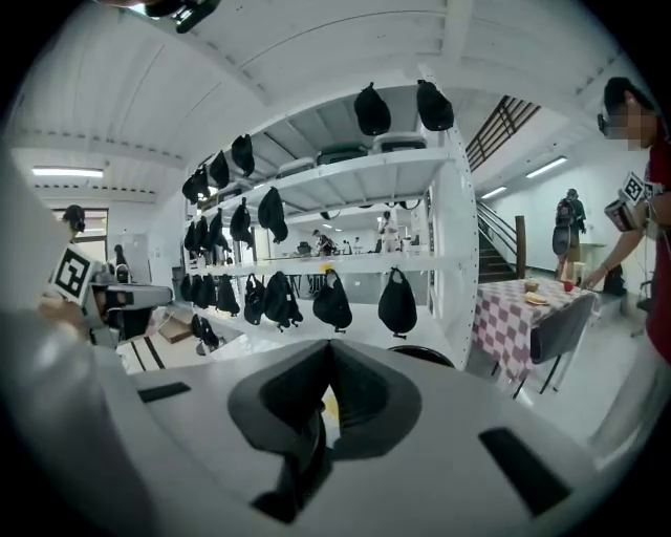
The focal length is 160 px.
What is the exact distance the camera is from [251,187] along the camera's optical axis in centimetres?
111.5

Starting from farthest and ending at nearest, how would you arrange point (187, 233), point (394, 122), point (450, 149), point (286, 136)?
point (187, 233) → point (286, 136) → point (394, 122) → point (450, 149)

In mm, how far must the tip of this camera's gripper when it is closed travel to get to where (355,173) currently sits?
715

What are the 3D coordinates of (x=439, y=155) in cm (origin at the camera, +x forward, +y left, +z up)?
(46.5, -40.5, 41.5)

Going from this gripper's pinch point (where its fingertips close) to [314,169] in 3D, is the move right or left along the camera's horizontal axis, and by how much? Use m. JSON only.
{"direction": "left", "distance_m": 0.080}

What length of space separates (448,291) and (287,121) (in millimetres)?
1409

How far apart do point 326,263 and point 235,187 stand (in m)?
1.005

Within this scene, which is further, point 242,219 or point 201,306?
point 201,306

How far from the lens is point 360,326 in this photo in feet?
2.868

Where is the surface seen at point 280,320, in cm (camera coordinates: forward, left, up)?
(69.9, 25.0, -26.3)

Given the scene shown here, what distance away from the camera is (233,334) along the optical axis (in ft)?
5.958

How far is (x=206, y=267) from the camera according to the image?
1.022m

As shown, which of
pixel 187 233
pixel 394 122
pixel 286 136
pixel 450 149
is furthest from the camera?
pixel 187 233

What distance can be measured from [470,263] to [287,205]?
3.593 ft

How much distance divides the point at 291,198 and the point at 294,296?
24.88 inches

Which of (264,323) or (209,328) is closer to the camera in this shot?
(264,323)

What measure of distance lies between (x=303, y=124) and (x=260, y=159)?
517mm

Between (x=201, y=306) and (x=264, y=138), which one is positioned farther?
(x=201, y=306)

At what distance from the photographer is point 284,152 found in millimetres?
1031

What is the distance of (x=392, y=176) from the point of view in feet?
2.278

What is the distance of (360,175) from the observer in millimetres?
679

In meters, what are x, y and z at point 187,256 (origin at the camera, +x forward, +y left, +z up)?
(1.125, 1.323, 0.072)

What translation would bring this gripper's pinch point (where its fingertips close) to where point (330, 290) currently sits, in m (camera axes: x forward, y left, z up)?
(0.531, 0.005, -0.051)

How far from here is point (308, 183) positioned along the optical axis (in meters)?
0.698

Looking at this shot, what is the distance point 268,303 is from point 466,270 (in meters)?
0.862

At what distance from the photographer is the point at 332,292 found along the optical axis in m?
0.625

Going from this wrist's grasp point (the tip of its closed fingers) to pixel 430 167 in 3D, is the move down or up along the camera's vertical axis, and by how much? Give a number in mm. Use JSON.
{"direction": "up", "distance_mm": 476}
